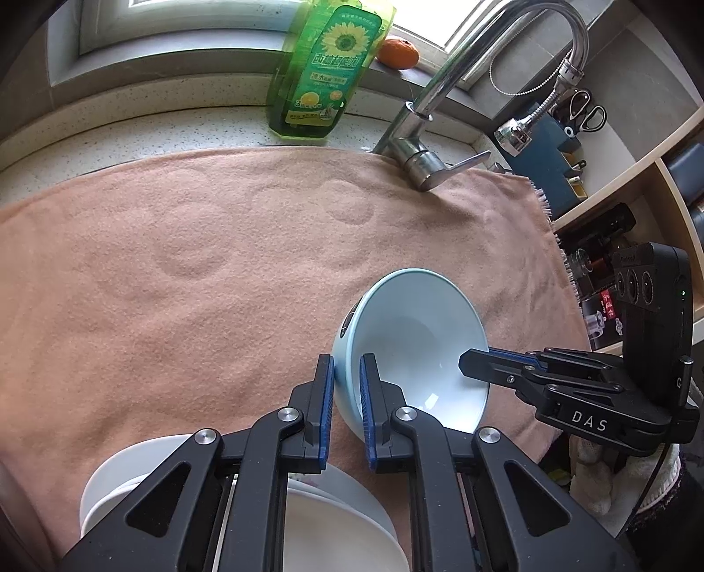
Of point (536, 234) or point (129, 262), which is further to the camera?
point (536, 234)

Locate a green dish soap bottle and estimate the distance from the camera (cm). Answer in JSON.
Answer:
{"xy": [326, 66], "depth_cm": 19.8}

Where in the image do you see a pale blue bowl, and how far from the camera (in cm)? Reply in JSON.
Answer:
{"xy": [418, 348], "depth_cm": 17.5}

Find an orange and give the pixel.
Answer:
(397,53)

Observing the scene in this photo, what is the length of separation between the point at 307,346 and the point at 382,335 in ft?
0.155

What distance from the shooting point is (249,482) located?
5.0cm

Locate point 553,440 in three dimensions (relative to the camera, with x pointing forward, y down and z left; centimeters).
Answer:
(25.3, 20.8, -29.0)

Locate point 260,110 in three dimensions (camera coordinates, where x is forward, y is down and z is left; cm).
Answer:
(28.4, -23.9, 11.4)

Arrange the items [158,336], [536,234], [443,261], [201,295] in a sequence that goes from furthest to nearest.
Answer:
[536,234], [443,261], [201,295], [158,336]

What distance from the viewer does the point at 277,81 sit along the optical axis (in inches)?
9.15

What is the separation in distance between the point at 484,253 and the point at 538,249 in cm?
17.9

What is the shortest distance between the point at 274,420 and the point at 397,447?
38mm

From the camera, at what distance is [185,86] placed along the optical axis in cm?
20.8

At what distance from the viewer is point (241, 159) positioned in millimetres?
202

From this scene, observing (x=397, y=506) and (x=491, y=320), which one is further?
(x=491, y=320)

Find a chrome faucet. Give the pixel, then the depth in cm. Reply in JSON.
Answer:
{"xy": [422, 162], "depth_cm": 25.1}

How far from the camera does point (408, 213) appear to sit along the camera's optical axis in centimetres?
25.3

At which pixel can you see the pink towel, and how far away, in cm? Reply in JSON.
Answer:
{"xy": [197, 286], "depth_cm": 15.3}

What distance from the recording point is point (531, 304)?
0.303 meters

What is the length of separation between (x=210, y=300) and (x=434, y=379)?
0.154 m

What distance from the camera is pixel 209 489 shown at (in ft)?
0.162

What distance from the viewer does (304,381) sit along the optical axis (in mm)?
159
